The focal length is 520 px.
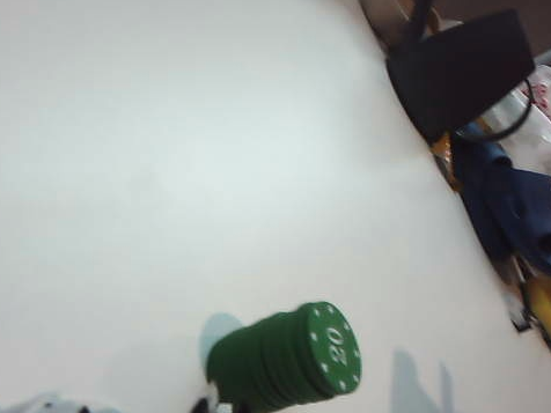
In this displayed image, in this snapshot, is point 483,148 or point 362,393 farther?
point 483,148

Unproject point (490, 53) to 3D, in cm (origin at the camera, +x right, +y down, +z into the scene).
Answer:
(28.2, -20.1, 69.8)

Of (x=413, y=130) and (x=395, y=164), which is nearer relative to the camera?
(x=395, y=164)

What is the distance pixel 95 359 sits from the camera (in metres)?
0.189

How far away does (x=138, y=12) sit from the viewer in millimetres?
303

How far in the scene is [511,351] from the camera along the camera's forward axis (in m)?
0.661

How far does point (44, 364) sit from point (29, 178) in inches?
2.74

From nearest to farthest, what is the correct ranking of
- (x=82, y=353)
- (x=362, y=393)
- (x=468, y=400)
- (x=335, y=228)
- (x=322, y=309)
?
(x=82, y=353) → (x=322, y=309) → (x=362, y=393) → (x=335, y=228) → (x=468, y=400)

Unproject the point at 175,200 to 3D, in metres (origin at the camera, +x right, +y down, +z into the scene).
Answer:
(-0.050, -0.003, 0.261)

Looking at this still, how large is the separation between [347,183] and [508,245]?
470 millimetres

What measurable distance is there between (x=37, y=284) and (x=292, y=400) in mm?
109

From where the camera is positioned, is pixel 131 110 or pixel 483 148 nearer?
pixel 131 110

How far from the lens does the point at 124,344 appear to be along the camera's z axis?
7.95 inches

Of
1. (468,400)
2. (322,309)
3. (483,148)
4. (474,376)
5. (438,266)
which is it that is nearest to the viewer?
(322,309)

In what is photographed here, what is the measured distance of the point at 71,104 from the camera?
0.760 ft

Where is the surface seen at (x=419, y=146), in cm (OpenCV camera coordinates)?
(19.6, -8.2, 71.9)

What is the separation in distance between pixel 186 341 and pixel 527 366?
0.609m

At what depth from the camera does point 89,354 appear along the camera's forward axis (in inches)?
7.39

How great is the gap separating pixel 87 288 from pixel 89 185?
4.6 cm

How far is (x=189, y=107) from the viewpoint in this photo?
30.5 cm

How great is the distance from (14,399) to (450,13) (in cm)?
101.3

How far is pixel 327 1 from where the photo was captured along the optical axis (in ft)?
2.093

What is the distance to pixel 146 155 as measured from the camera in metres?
0.258
